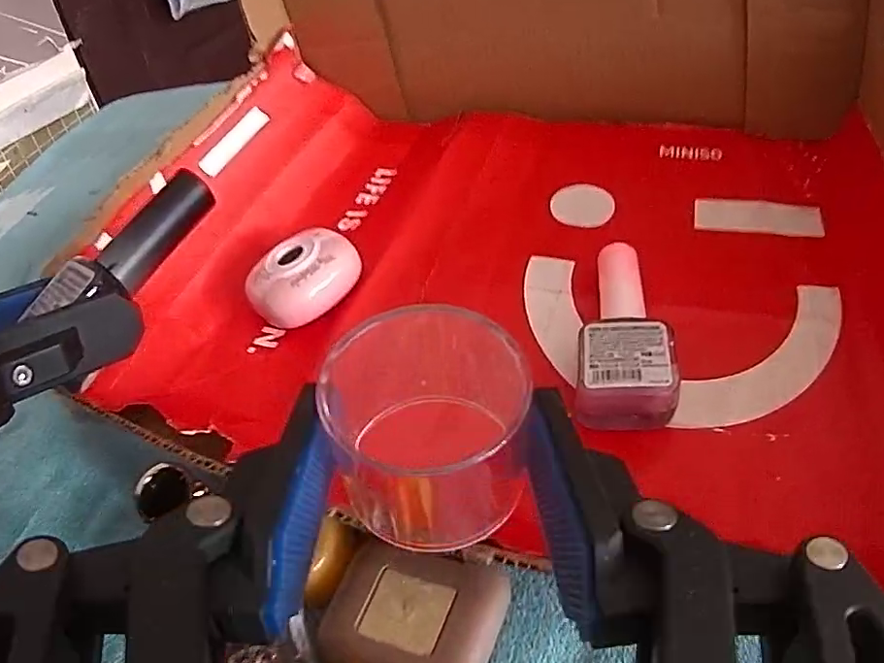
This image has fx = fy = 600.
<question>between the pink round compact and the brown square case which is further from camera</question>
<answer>the pink round compact</answer>
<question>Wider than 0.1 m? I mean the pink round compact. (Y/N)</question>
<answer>N</answer>
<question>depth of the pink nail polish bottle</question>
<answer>0.188 m</answer>
